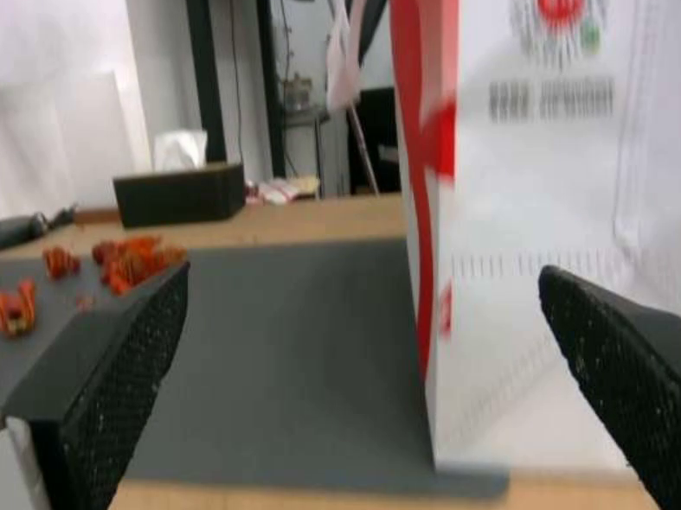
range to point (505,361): 0.216 metres.
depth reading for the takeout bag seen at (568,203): 0.194 metres.
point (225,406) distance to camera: 0.322 metres.
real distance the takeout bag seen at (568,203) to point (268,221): 0.604 metres.
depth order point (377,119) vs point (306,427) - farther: Point (377,119).
